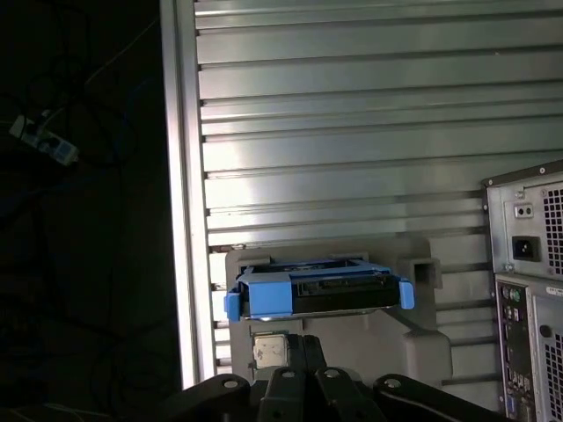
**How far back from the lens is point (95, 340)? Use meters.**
About 1.173 m

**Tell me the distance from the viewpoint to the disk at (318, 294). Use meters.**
About 0.217 m

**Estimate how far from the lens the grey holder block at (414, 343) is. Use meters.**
About 0.227 m

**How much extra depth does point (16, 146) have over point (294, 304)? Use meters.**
About 0.969 m

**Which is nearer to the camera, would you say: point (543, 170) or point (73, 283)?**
Point (543, 170)

